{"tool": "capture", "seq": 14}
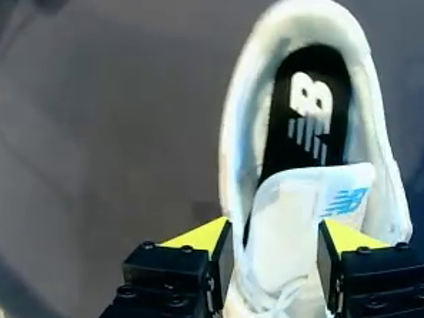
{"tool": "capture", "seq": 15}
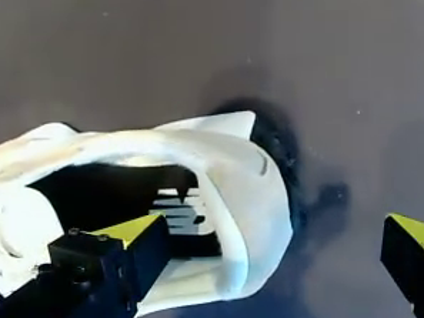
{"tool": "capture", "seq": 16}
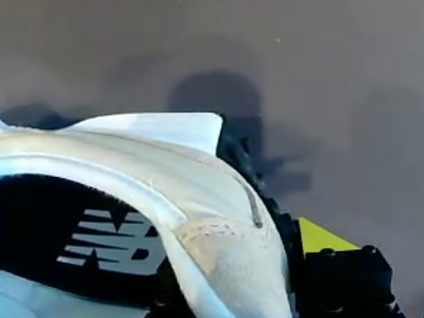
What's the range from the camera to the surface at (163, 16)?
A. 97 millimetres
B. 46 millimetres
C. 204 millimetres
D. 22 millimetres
C
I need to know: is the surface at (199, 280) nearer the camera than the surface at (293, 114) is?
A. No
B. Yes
B
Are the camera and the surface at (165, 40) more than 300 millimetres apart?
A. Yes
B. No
B
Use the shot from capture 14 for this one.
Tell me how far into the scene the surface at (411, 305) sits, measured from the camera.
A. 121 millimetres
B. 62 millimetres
B
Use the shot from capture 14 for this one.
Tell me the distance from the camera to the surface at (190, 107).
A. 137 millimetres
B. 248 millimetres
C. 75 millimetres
B
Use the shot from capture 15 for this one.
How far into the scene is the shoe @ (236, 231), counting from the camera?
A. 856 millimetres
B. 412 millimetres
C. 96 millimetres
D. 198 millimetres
C
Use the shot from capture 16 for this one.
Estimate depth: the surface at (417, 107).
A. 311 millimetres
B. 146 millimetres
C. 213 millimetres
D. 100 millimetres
C
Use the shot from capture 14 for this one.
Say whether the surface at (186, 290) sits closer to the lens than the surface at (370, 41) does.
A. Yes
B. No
A
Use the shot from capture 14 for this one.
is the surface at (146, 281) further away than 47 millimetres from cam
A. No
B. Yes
B
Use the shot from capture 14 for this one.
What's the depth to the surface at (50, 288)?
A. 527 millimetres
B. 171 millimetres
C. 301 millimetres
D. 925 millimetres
C
